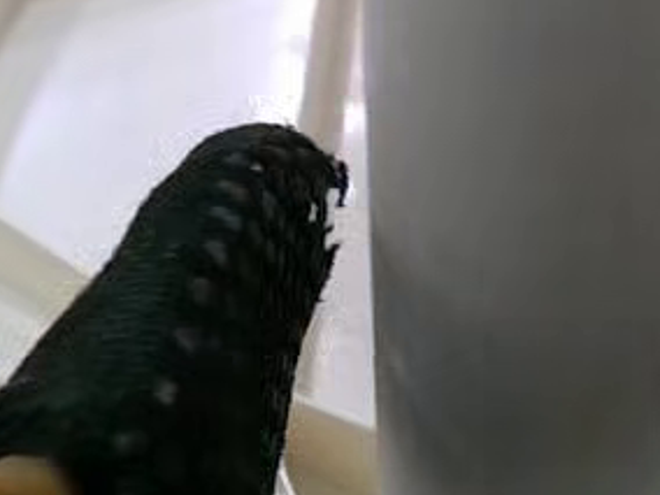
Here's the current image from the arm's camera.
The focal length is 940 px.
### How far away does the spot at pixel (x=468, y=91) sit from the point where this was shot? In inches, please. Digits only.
2.5

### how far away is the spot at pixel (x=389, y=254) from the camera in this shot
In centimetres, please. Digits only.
8.6

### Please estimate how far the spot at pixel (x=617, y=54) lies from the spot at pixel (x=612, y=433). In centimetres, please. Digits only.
4.1

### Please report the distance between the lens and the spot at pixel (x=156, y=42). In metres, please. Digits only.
0.309

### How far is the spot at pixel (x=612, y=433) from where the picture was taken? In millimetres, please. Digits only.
85

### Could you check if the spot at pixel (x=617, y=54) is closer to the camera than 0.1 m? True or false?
True.

